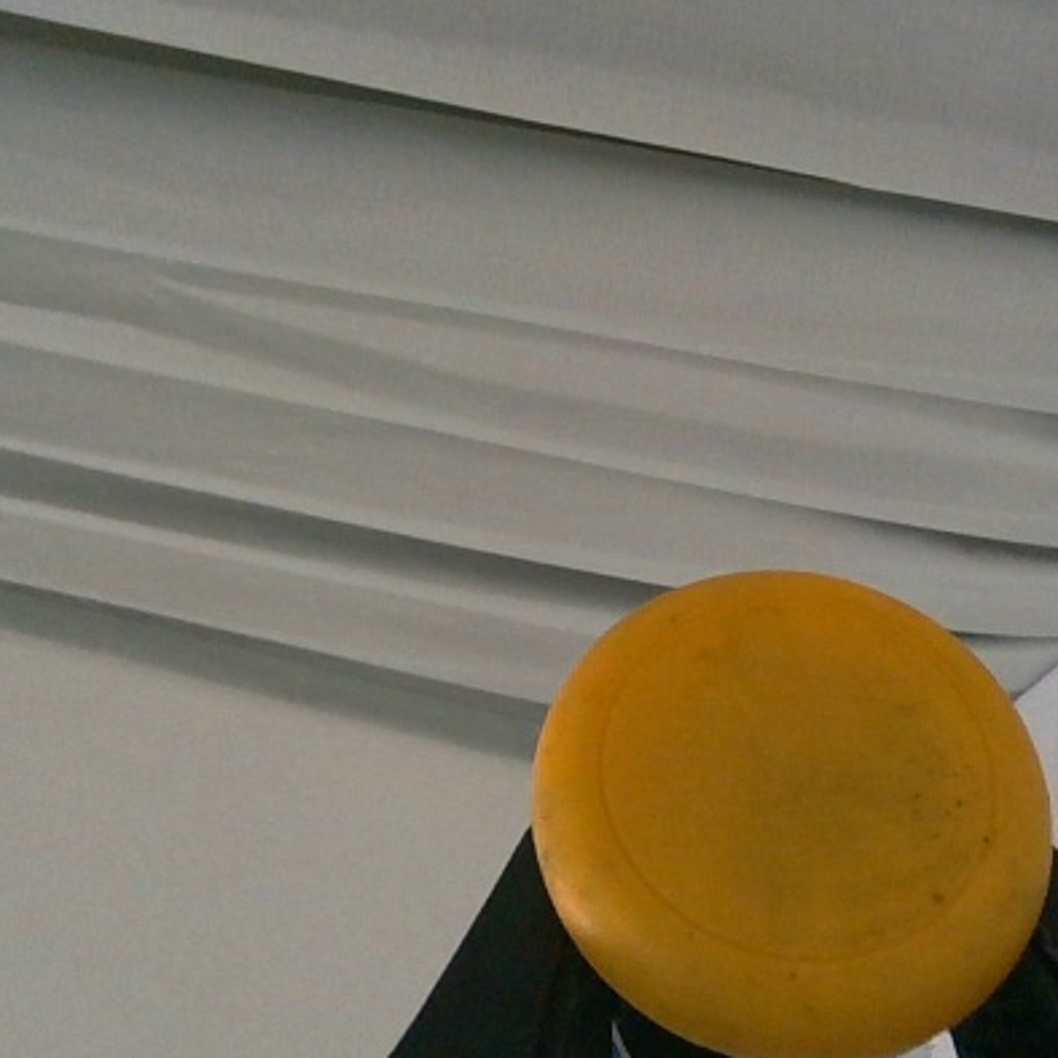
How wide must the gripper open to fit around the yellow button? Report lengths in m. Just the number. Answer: 0.035
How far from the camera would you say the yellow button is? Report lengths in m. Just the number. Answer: 0.071
